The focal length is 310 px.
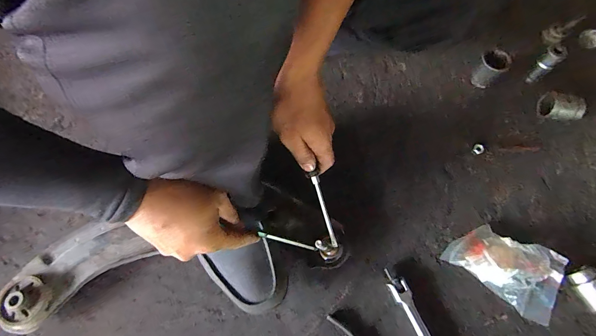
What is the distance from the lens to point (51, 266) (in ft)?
1.630

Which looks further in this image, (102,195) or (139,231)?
(139,231)

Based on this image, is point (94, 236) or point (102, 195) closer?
point (102, 195)

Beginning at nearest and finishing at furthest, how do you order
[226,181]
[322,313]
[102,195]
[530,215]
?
[102,195]
[226,181]
[322,313]
[530,215]

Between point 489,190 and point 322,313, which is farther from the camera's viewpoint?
point 489,190

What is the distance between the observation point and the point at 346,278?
50.2 cm

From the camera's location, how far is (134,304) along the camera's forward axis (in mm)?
503

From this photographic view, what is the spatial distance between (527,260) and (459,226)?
100 millimetres

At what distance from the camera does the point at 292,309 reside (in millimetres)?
487

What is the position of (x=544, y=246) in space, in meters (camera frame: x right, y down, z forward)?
(0.390, 0.123, 0.491)

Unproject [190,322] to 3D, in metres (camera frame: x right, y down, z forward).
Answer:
(-0.164, 0.236, 0.490)

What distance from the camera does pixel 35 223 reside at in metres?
0.561

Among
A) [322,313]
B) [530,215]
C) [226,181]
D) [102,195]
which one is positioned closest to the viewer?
[102,195]

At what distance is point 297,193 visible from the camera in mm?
535

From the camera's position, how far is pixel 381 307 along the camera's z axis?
1.591 ft

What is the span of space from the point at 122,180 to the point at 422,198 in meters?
0.470

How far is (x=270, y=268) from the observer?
448 millimetres

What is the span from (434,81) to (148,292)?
2.180ft

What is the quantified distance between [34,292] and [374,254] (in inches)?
20.47

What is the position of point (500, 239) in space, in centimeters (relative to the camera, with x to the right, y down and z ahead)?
(32.6, 11.5, 50.1)

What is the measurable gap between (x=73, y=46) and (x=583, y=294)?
65.5 centimetres

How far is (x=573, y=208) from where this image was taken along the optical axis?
54.8 centimetres

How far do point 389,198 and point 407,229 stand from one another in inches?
2.42
